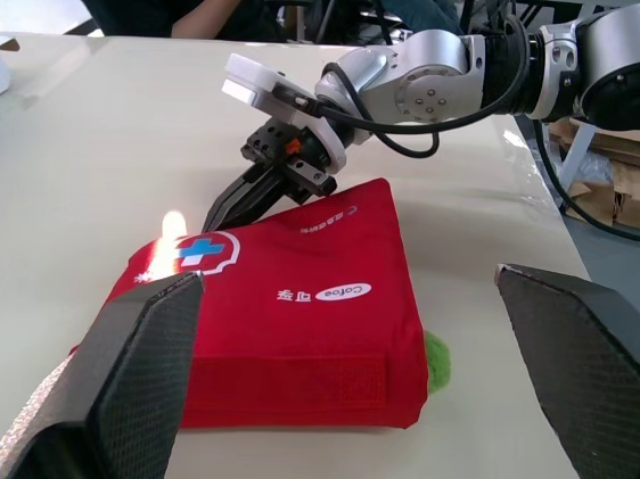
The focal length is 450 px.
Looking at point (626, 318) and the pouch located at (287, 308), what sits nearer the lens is point (626, 318).
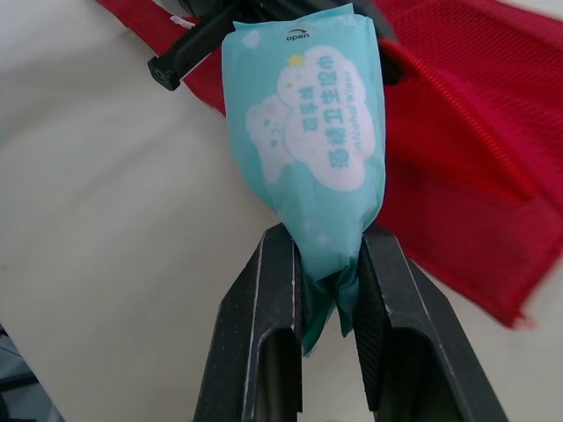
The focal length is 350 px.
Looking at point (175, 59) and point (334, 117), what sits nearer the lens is point (334, 117).
